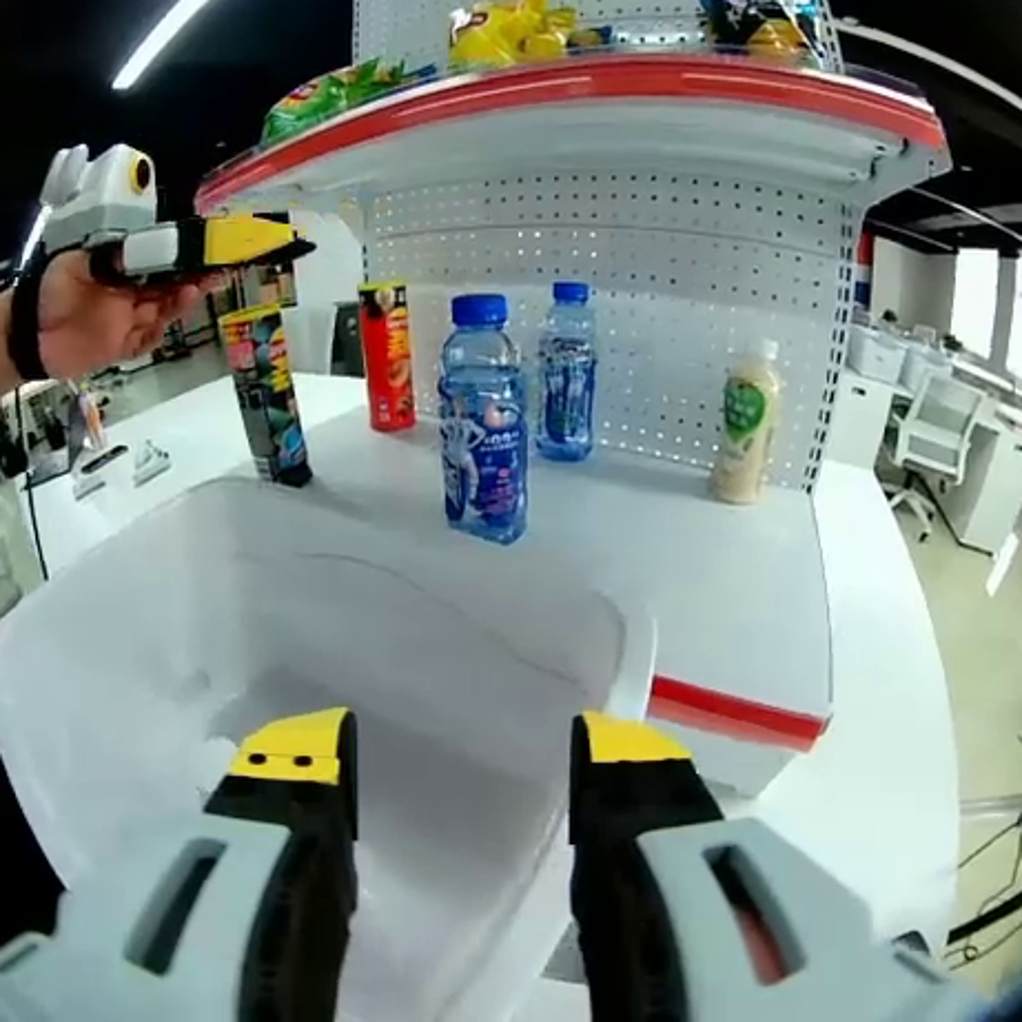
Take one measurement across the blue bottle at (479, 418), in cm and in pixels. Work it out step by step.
Actual size ≈ 6.5 cm
Endpoints: (440, 418), (526, 418)
Apparent size = 526 - 440 = 86 px
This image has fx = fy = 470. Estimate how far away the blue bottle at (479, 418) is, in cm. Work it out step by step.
Depth = focal length × actual size / apparent size = 470 × 6.5 / 86 = 35.5 cm
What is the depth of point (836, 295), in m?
0.361
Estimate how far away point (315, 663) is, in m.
0.425
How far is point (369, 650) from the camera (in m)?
0.375
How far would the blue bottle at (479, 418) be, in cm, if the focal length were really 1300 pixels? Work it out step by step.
Depth = focal length × actual size / apparent size = 1300 × 6.5 / 86 = 98.3 cm
